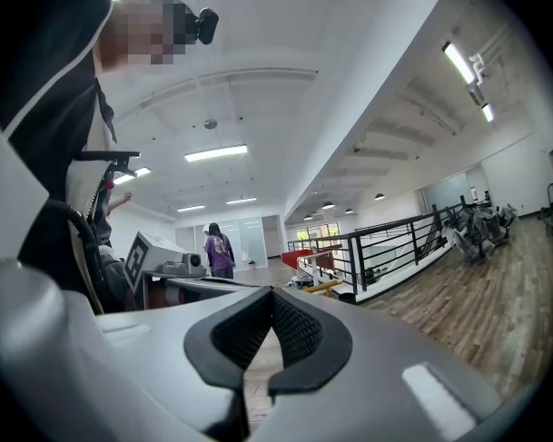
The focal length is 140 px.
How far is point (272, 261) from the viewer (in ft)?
20.406

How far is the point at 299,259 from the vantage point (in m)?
2.075

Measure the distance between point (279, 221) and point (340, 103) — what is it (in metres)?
5.208

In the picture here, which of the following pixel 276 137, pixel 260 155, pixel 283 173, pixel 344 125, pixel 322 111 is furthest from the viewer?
pixel 283 173

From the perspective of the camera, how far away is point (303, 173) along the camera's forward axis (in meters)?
3.156

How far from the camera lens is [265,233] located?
6430 millimetres

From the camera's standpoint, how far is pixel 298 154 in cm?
327.6

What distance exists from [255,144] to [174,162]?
2.396 metres

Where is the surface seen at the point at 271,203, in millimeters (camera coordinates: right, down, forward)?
(-207, -793, 6229)

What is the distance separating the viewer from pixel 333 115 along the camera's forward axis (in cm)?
152.6

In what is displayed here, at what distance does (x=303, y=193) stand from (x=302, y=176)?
43.6cm

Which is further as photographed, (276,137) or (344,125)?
(276,137)

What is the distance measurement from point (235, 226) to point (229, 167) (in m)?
2.822

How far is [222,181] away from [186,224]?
9.345 feet

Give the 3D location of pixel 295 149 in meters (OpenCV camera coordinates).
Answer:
(0.509, -1.899, 3.369)

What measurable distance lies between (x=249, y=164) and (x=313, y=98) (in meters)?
2.906

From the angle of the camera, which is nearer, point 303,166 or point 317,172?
point 317,172

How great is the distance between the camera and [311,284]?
8.931ft

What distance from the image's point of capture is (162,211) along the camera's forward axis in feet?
15.587

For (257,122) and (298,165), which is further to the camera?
(298,165)

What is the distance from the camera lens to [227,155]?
140.97 inches

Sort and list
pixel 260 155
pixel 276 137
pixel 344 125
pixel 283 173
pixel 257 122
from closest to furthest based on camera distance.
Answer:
pixel 344 125 → pixel 257 122 → pixel 276 137 → pixel 260 155 → pixel 283 173

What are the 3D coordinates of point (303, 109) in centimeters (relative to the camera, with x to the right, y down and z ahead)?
(55.8, -225.3, 228.6)
